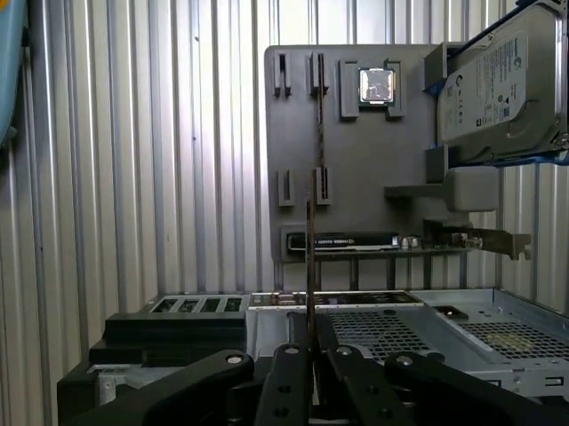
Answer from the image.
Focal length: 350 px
the flat grey plastic parts tray @ x=356, y=150 observed depth (cm): 35.0
the point at x=84, y=334 depth (from camera) (cm): 35.1
more remote of the point at x=156, y=395 and the point at x=142, y=265: point at x=142, y=265
